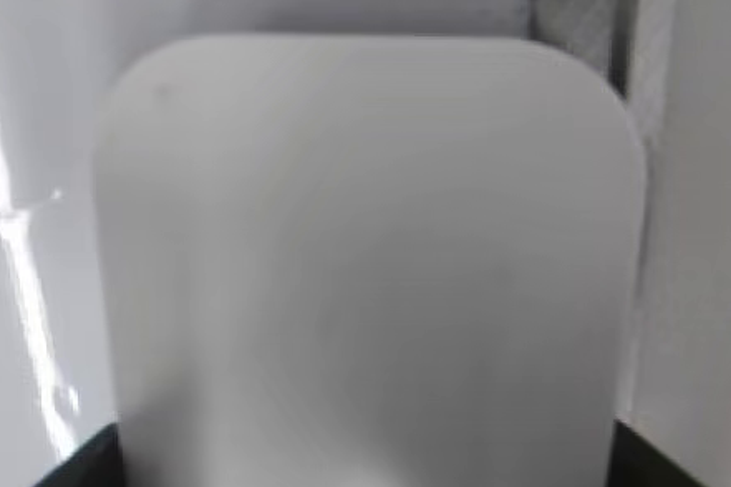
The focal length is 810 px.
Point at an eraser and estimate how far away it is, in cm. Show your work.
Location: (370, 365)
Edges: (115, 380), (615, 380)
Size in pixels = 615 - 115 = 500 px
Real size: about 6.1 cm
Depth = focal length * real size / size in pixels = 810 * 6.1 / 500 = 9.9 cm
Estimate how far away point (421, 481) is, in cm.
10.5
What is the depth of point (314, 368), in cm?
10.1
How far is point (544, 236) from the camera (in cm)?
9.3
